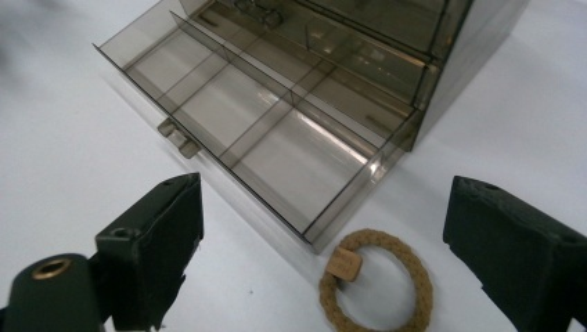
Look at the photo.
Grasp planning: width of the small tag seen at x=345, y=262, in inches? ~0.6 inches
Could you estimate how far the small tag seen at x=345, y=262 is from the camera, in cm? ~15.1 centimeters
